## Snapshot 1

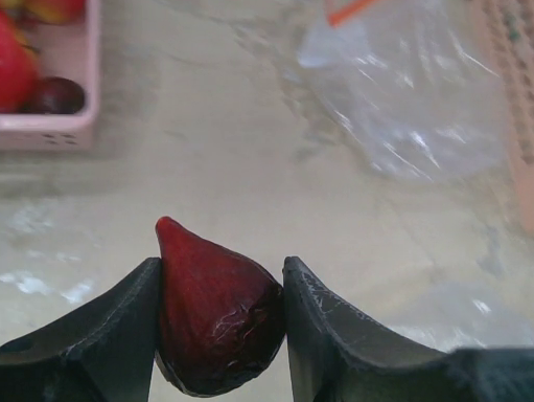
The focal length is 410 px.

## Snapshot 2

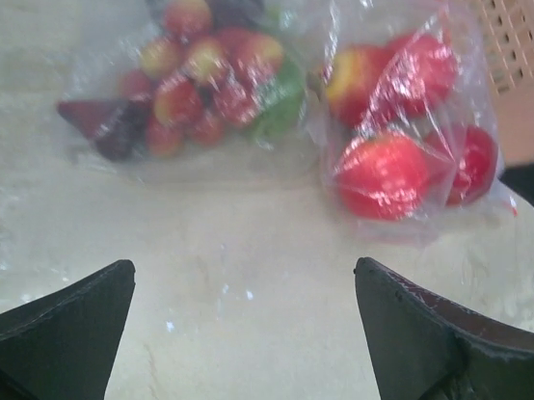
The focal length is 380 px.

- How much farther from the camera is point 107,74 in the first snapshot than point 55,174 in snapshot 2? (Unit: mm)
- 65mm
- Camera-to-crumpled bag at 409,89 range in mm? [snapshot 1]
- 425mm
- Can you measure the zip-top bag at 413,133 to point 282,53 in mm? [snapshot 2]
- 128mm
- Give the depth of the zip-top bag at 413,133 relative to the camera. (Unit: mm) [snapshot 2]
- 313mm
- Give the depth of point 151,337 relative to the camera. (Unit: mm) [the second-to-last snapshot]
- 119mm
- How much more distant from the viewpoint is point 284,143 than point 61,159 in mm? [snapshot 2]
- 48mm
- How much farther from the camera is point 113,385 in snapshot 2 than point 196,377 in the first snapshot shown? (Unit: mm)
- 164mm
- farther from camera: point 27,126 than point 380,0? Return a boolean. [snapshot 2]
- False
